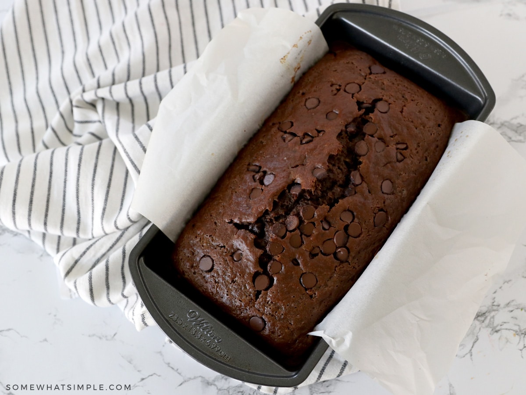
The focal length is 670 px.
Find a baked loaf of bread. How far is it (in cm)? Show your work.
Position in the image: (314, 195)
Endpoints: (225, 311), (404, 79)
Span in pixels = √((404 − 225)² + (311 − 79)²) = 293 px
True span ≈ 21.2 cm
Distance = focal length × true span / span in pixels = 670 × 21.2 / 293 = 48.5 cm
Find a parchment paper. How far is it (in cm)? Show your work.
Position in the image: (221, 109)
Endpoints: (142, 213), (292, 13)
Span in pixels = √((292 − 142)² + (213 − 13)²) = 250 px
True span ≈ 19.1 cm
Distance = focal length × true span / span in pixels = 670 × 19.1 / 250 = 51.2 cm
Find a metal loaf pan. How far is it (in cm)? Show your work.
Position in the image: (218, 327)
Endpoints: (184, 351), (431, 27)
Span in pixels = √((431 − 184)² + (351 − 27)²) = 407 px
True span ≈ 30.5 cm
Distance = focal length × true span / span in pixels = 670 × 30.5 / 407 = 50.2 cm
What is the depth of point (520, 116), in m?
0.58
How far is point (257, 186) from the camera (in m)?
0.49
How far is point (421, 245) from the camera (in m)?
0.48
